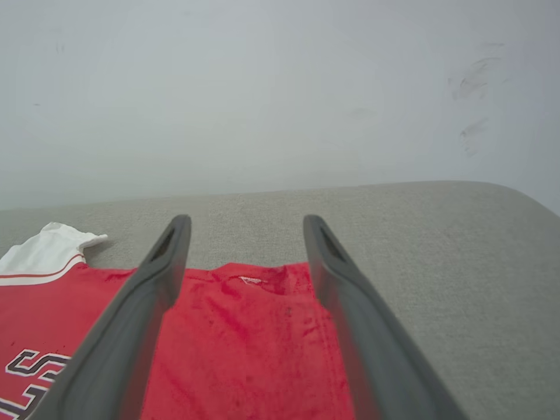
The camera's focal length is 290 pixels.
- How far does the point at [403, 286] sit from the point at [11, 189]?
a. 22 centimeters
b. 44 centimeters
c. 87 centimeters
- c. 87 centimeters
- Between the point at [300, 355] and the point at [403, 286], what's closest to the camera?
a. the point at [300, 355]
b. the point at [403, 286]
- a. the point at [300, 355]
- Which one is less deep in the scene, the point at [11, 189] or the point at [30, 321]?
a. the point at [30, 321]
b. the point at [11, 189]
- a. the point at [30, 321]
